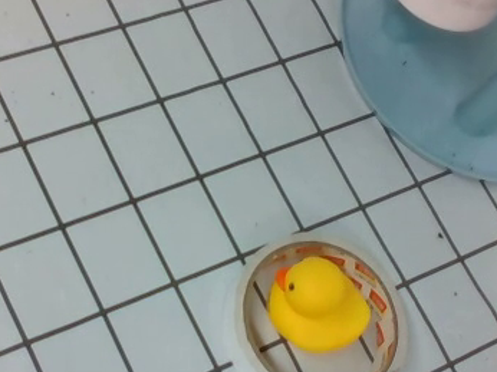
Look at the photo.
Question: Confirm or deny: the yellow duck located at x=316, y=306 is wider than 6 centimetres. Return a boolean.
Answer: false

